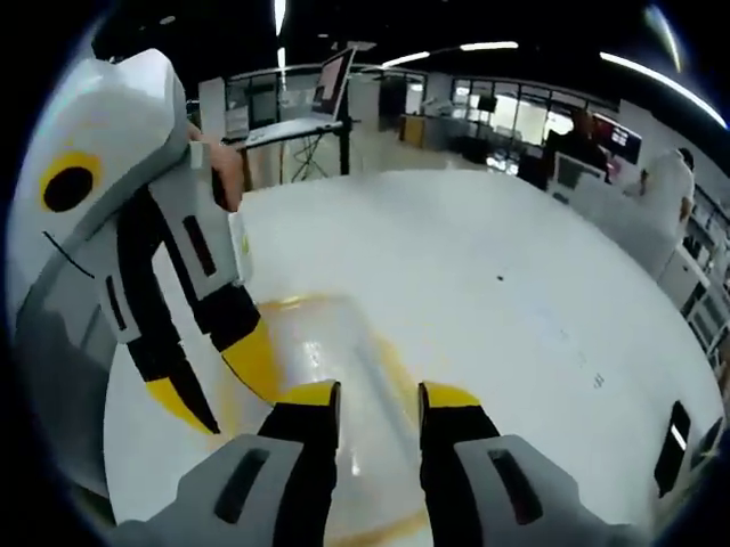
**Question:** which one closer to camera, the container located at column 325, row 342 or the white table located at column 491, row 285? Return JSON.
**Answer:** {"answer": "container"}

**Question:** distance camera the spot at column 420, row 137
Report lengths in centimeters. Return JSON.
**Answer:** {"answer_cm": 417.4}

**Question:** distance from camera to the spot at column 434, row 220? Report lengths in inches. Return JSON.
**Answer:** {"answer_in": 17.4}

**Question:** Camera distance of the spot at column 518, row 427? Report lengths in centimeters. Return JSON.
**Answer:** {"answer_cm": 16.2}

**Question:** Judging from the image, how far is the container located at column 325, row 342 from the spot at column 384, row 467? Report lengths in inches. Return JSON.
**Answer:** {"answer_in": 5.3}

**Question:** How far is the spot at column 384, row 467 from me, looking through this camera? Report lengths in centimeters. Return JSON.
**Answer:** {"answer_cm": 14.5}

